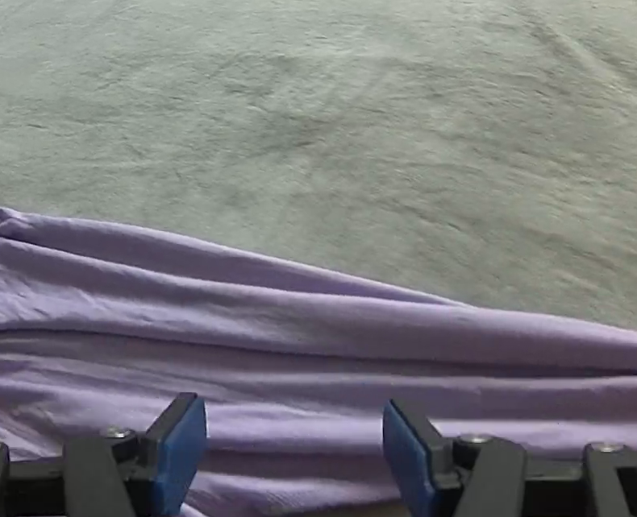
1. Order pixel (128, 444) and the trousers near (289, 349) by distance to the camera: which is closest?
pixel (128, 444)
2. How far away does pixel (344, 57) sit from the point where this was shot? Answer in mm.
about 382 mm
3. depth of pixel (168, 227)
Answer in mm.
about 310 mm
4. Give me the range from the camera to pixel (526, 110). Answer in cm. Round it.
about 33 cm
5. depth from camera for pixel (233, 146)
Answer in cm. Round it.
about 35 cm
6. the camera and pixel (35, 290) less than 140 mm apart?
no
